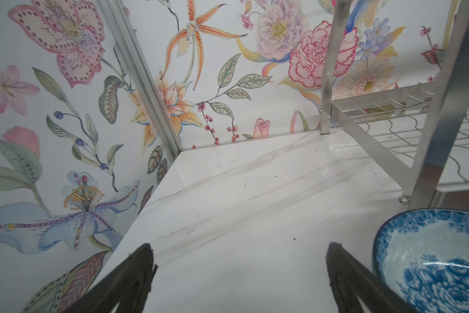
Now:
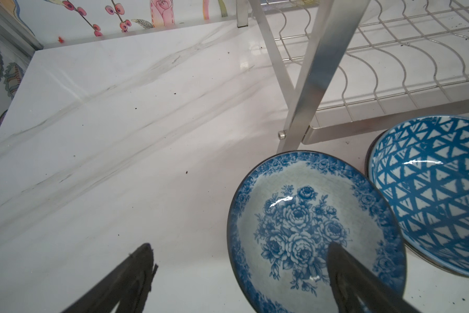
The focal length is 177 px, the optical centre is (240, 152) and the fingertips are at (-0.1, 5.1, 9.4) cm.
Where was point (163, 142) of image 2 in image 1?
[269, 211]
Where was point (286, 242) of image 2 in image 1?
out of view
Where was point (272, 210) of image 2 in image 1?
[416, 283]
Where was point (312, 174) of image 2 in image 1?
[460, 241]
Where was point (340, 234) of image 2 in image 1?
out of view
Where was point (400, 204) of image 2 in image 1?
out of view
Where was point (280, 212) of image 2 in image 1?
[428, 288]
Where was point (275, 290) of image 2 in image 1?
out of view
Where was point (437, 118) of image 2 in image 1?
out of view
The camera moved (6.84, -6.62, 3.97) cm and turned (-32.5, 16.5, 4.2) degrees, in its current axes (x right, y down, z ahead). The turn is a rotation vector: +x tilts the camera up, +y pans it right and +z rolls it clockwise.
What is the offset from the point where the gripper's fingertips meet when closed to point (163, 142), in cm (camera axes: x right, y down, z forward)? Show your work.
Same point in image 1: (269, 211)
Lens distortion: small
Without the rotation = (269, 211) rotated by (32.5, -16.5, -4.2) degrees = (217, 107)
Disparity in x = 217 - 163 = 54 px
Pixels from centre = 217 - 240 = -23 px
Depth = (focal length * move right - pixels from centre * move ahead) / disparity = (177 * 6.84 - (-23) * 3.97) / 54 = (1210.68 - (-91.31)) / 54 = 1301.99 / 54 = 24.1 cm
Right of the camera = (x - centre x) * depth / focal length = (163 - 240) * 24.1 / 177 = -10.5 cm
Down from the camera = (y - centre y) * depth / focal length = (142 - 152) * 24.1 / 177 = -1.4 cm
From the fingertips = (right, down, depth) - fingertips = (-10.5, -1.4, 24.1) - (-0.1, 5.1, 9.4) = (-10.4, -6.5, 14.7) cm
Between the fingers? no
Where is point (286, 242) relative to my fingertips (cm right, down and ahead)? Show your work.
Same point in image 1: out of view, so can't triangulate
Estimated depth: about 17.1 cm
Right of the camera: about 4.5 cm
Down from the camera: about 8.1 cm
From the fingertips = (right, down, depth) - fingertips = (4.5, 8.1, 17.1) - (-0.1, 5.1, 9.4) = (4.6, 3.0, 7.7) cm
Between the fingers? no
